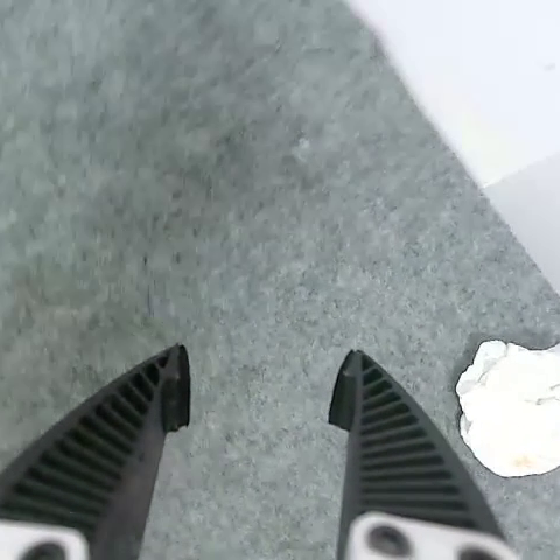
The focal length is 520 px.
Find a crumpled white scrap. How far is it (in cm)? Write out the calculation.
Location: (529, 403)
Opposite edges: (523, 347), (528, 473)
Size in pixels = √((528 - 523)² + (473 - 347)²) = 126 px
Actual size ≈ 6.3 cm
Distance from the camera = focal length · actual size / size in pixels = 520 · 6.3 / 126 = 26.0 cm
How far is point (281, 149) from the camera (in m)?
0.27
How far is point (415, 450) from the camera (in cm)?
9.5
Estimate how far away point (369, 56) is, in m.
0.29
